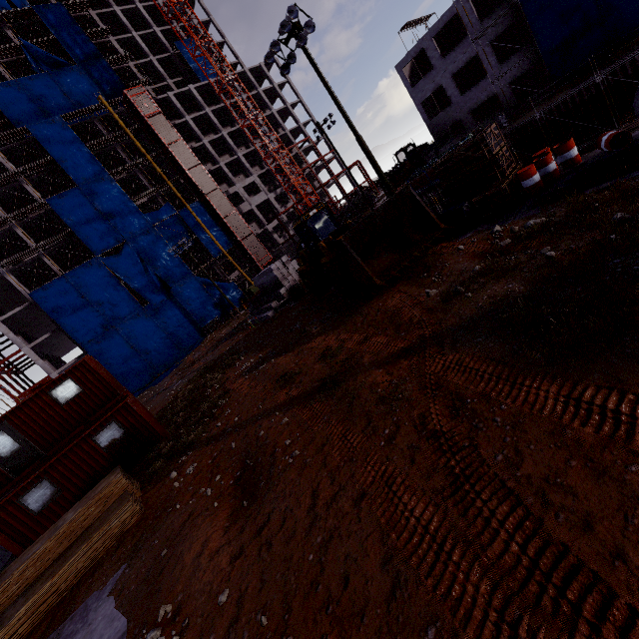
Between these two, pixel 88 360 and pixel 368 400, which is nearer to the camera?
pixel 368 400

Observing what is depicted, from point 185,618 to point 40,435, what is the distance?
45.0 ft

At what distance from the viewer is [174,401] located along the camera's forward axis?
811 inches

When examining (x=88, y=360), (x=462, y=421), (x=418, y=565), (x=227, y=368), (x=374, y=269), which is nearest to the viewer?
(x=418, y=565)

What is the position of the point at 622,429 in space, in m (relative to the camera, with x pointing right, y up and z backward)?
(3.39, -1.23, -3.57)

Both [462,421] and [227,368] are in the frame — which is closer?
[462,421]

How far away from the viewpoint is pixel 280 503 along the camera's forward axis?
20.3ft

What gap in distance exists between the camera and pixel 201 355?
32.5 metres

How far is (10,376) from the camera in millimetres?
40969

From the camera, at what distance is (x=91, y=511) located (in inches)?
386

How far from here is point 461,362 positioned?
6.23 m

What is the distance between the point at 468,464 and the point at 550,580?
153cm

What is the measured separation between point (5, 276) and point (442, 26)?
174ft

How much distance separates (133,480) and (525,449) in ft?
40.0

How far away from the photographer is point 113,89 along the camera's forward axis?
153 feet

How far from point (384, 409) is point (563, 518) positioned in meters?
3.35

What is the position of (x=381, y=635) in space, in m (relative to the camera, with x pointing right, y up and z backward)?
(0.68, -3.44, -3.48)

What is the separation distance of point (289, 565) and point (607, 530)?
4114 millimetres

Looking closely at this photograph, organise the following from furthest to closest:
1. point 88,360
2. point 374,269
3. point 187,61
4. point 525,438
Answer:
point 187,61 → point 88,360 → point 374,269 → point 525,438

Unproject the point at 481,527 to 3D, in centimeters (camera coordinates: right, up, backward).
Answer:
(186, -239, -366)

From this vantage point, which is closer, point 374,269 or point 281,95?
point 374,269

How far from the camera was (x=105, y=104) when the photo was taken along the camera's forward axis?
4169cm

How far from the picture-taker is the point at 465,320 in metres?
7.39
